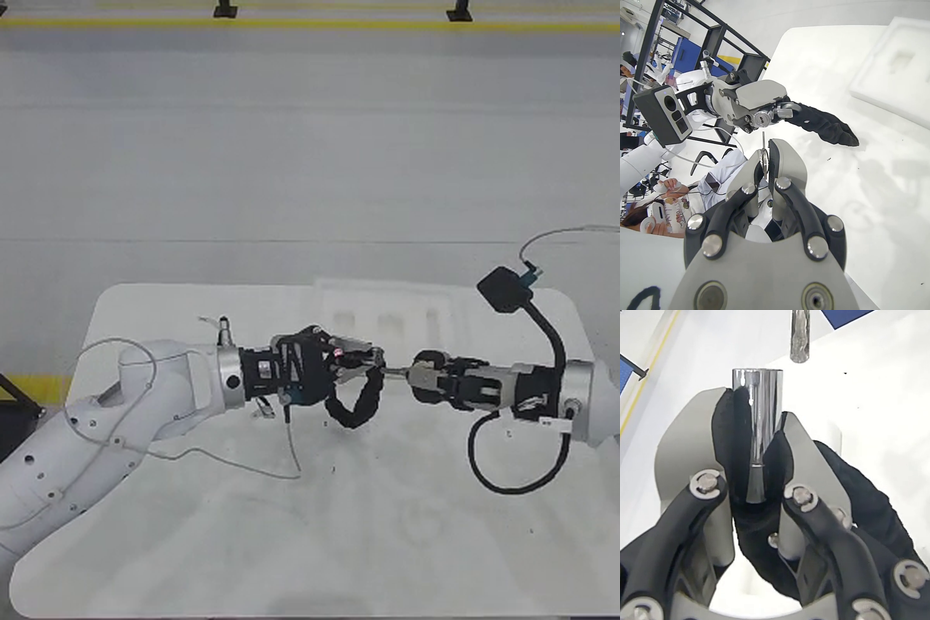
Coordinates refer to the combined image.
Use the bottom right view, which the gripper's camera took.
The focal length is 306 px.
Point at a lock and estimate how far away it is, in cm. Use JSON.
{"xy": [757, 389], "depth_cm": 10.8}
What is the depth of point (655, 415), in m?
2.708
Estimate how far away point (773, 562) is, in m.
0.113
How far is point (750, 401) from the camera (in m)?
0.109
